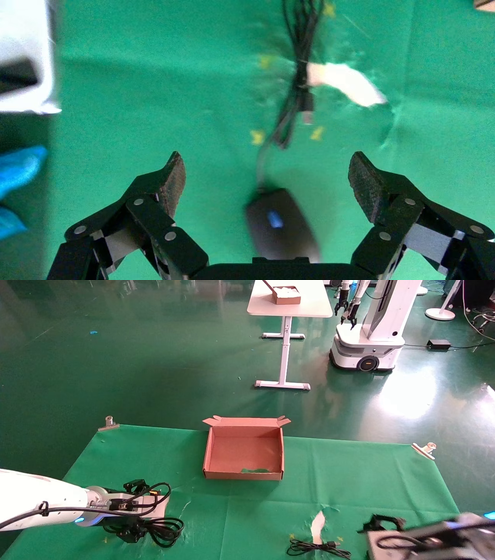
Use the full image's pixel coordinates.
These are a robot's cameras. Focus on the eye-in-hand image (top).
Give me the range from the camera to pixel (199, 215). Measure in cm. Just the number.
25

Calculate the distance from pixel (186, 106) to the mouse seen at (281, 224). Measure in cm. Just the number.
14

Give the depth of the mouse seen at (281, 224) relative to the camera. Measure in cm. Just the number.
24

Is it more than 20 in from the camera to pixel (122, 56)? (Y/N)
N

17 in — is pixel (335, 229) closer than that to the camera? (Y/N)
Y

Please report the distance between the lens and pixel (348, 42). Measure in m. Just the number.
0.26

